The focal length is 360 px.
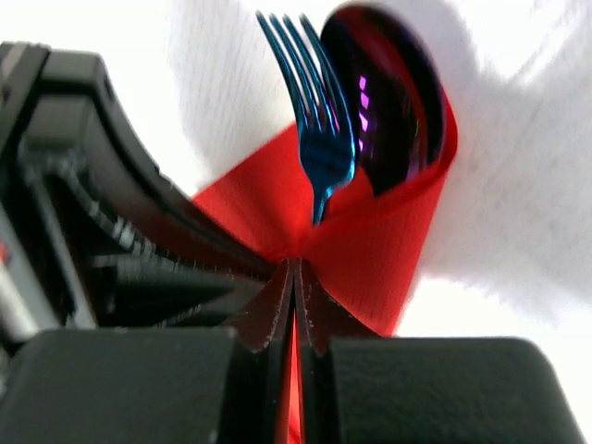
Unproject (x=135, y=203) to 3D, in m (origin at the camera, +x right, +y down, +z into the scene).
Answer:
(-0.045, -0.006, 0.100)

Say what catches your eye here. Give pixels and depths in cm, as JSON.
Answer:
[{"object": "iridescent blue fork", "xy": [318, 138], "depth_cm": 13.2}, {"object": "purple spoon", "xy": [393, 102], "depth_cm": 11.1}, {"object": "napkin", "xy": [379, 240], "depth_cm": 13.7}]

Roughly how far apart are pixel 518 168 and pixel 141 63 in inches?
6.55

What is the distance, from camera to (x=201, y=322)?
14.3 cm

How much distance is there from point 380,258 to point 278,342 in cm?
7.9

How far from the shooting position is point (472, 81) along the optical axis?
0.304ft

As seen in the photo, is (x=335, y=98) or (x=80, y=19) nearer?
(x=335, y=98)

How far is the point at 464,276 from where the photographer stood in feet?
0.407

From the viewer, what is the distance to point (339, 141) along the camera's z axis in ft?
0.420

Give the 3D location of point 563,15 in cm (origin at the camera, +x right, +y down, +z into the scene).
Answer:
(6.1, -4.7, 8.1)

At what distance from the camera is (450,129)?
104 millimetres

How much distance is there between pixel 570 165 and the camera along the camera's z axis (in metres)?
0.089

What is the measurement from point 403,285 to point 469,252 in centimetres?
3.1

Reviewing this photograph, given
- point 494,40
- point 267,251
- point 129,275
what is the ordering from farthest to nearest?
point 267,251, point 129,275, point 494,40

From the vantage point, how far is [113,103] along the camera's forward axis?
3.95 inches

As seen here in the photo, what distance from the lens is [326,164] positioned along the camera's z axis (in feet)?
0.444

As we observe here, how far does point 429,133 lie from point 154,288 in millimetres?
104
